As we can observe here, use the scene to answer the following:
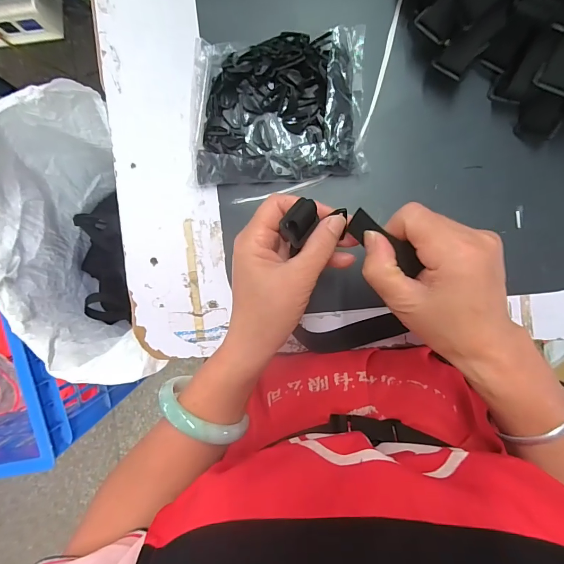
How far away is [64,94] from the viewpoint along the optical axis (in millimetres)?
413

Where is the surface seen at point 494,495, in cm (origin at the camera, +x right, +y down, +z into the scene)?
(10.4, 10.5, 17.6)

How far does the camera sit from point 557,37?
291mm

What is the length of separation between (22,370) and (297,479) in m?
0.60

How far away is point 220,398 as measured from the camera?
255mm

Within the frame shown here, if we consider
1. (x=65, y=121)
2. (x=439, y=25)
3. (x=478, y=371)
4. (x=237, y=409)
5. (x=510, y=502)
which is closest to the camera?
(x=510, y=502)

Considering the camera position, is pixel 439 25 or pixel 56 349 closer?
pixel 439 25

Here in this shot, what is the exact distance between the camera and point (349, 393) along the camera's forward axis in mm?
311

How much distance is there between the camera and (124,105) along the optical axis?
38.2 cm

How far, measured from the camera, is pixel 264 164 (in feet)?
1.21

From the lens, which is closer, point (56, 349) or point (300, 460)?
point (300, 460)

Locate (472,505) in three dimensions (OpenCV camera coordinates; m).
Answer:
(0.089, 0.105, 0.168)

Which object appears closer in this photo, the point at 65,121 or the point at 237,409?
the point at 237,409

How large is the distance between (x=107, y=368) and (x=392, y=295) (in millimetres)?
422

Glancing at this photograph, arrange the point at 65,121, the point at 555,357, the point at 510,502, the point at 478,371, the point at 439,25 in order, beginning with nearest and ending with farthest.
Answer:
1. the point at 510,502
2. the point at 478,371
3. the point at 439,25
4. the point at 65,121
5. the point at 555,357

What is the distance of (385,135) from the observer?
1.197 feet

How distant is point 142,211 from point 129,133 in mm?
83

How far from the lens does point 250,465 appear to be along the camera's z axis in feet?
0.70

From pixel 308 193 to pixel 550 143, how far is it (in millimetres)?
239

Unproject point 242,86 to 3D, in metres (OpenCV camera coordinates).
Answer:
(-0.039, -0.198, 0.362)

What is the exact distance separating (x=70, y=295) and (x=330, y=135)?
553 mm

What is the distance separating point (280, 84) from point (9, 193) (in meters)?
0.39

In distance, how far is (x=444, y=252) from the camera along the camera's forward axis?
0.21 metres
